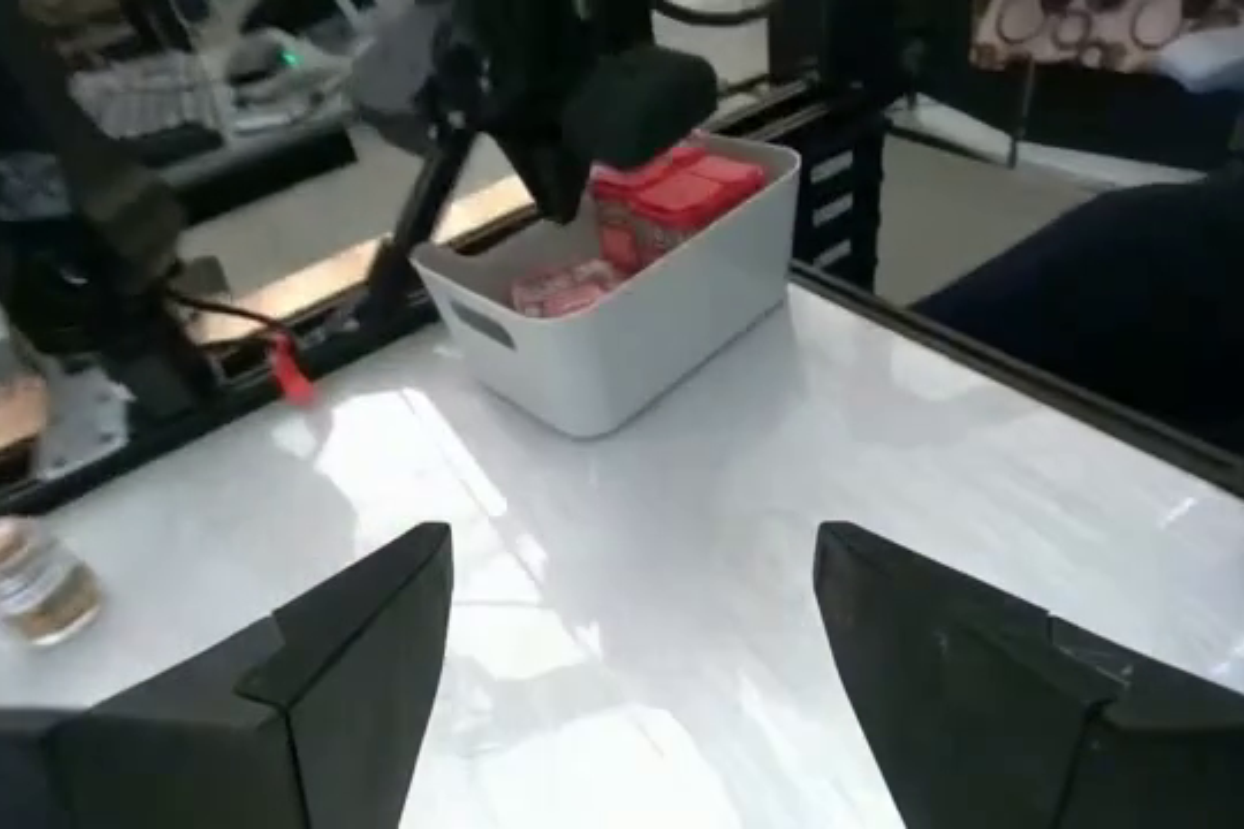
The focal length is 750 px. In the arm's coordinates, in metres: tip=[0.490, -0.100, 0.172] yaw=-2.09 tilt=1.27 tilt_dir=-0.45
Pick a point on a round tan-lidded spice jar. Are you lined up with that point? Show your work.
Round tan-lidded spice jar: at (38, 588)
Going straight down, the gripper lands: below the image
Error right in the image ≈ -0.296 m
Error up in the image ≈ 0.152 m
Image right, in the arm's axes = (cos(yaw), sin(yaw)) = (cos(-2.09), sin(-2.09)) = (-0.496, -0.868)
Image up, in the arm's axes = (-sin(yaw), cos(yaw)) = (0.868, -0.496)
Move = error right × image right + error up × image up = -0.296 × (-0.496, -0.868) + 0.152 × (0.868, -0.496) = (0.279, 0.182) m
Goal = tip + move = (0.490, -0.100) + (0.279, 0.182) = (0.769, 0.082) m
Length of the move = √(0.279² + 0.182²) = 0.333 m
Lined up (within 0.02 m)? 0.333 ≥ 0.02, so no
